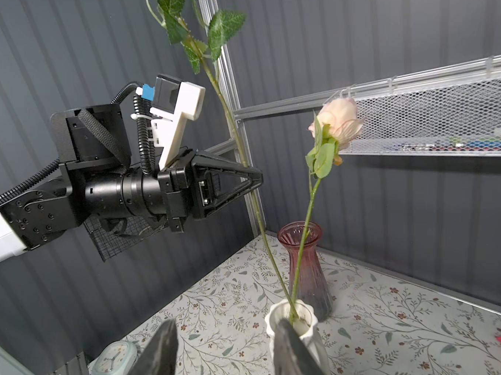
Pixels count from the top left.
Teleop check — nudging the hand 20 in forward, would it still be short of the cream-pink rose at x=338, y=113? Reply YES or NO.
NO
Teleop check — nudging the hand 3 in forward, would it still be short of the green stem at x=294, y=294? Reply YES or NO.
YES
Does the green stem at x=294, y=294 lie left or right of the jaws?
right
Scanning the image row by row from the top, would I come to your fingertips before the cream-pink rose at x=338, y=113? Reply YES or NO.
NO
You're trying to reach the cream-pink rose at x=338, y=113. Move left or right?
right
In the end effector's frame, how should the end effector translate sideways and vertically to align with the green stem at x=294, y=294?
right: 4.0 in and down: 7.8 in
